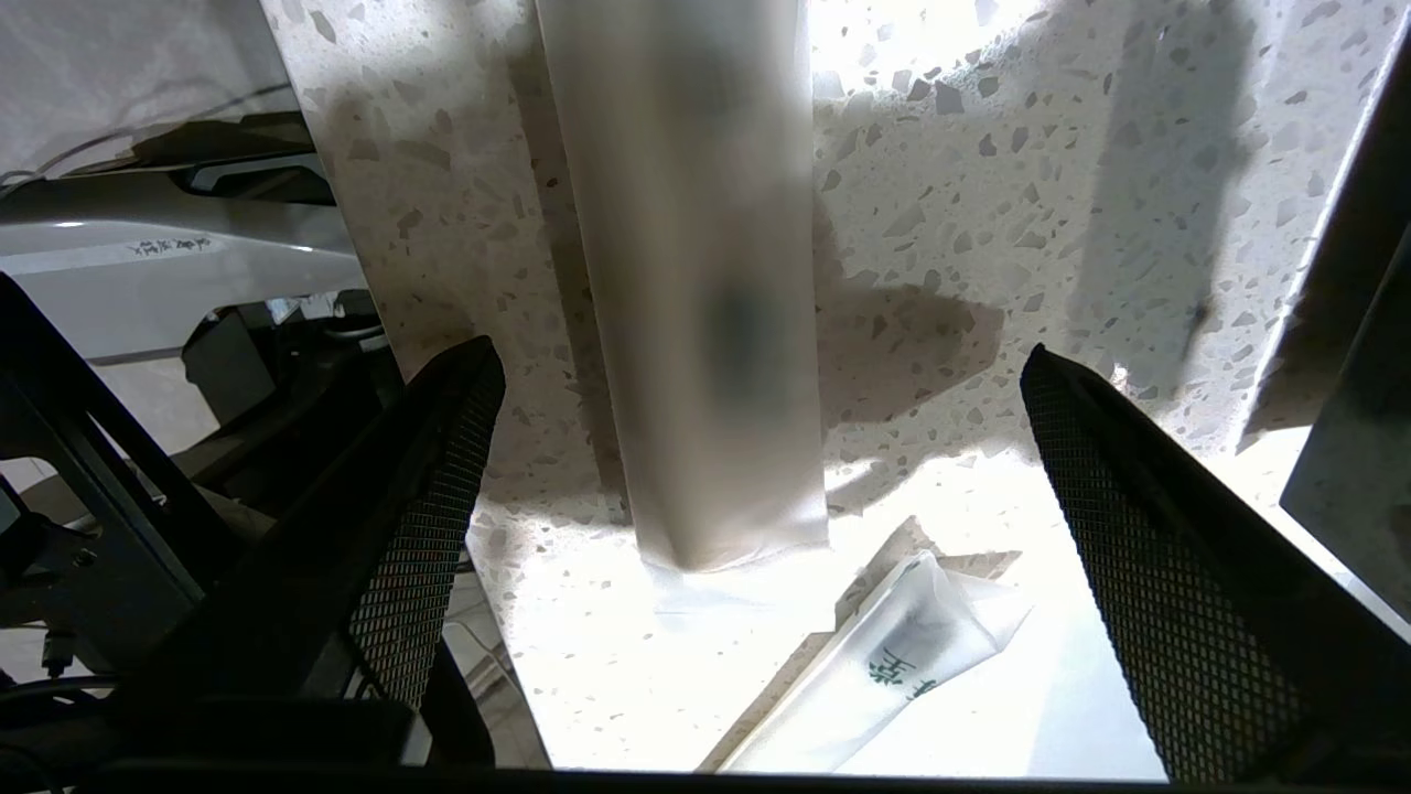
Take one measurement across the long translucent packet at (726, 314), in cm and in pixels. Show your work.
Physical size ≈ 3.8 cm
Edge pixels: (596, 321), (814, 310)
Apparent size = √((814 − 596)² + (321 − 310)²) = 218 px
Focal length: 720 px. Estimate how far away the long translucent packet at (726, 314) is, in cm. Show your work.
Distance = focal length × physical size / apparent size = 720 × 3.8 / 218 = 12.6 cm
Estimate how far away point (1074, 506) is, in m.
0.110
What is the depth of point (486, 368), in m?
0.120
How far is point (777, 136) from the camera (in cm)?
11.1
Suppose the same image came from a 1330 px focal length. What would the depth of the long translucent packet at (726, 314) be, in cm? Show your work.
Distance = focal length × physical size / apparent size = 1330 × 3.8 / 218 = 23.2 cm
